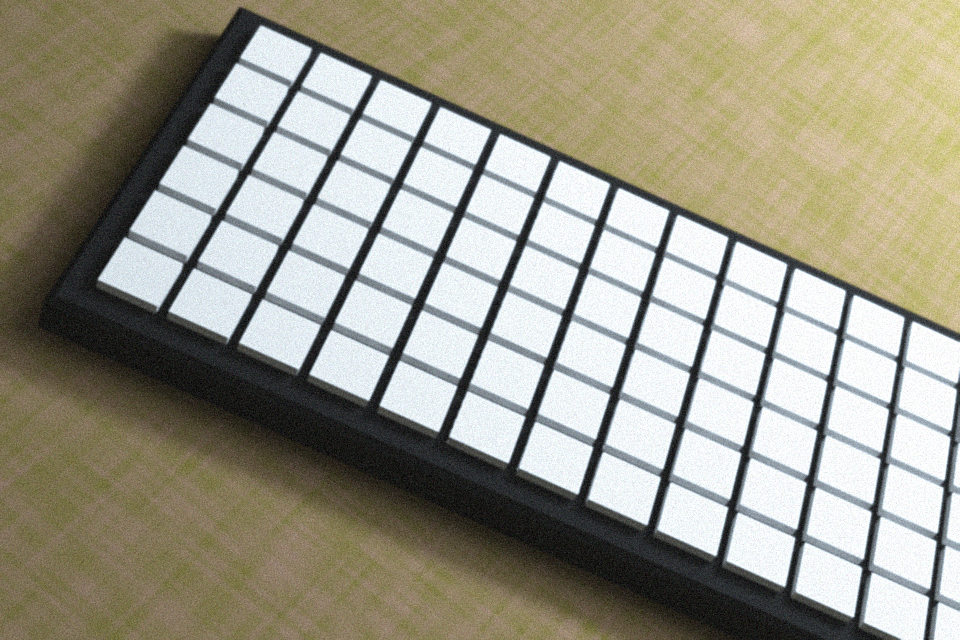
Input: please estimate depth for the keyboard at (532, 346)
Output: Approx. 46.7 cm
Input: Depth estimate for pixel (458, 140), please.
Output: Approx. 50.7 cm
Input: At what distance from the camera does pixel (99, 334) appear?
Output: Approx. 43.5 cm
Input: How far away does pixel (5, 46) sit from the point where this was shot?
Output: Approx. 49.9 cm
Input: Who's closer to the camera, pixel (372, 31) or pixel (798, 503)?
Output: Pixel (798, 503)
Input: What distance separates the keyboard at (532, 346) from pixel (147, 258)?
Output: Approx. 10.2 cm
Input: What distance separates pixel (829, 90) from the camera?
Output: Approx. 60.6 cm
